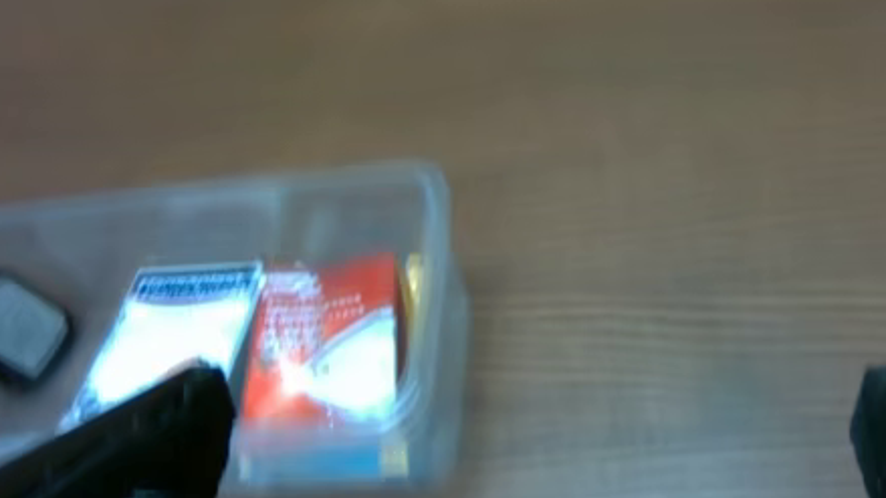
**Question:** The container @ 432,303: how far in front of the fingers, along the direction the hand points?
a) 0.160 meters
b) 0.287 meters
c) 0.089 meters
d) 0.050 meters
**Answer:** a

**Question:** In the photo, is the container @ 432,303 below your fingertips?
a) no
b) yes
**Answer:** a

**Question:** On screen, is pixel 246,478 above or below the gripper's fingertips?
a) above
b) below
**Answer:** b

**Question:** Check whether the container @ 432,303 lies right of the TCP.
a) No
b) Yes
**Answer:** a

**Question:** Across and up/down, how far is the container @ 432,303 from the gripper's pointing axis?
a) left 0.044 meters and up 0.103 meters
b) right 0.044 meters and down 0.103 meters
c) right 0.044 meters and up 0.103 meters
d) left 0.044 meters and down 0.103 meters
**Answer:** d

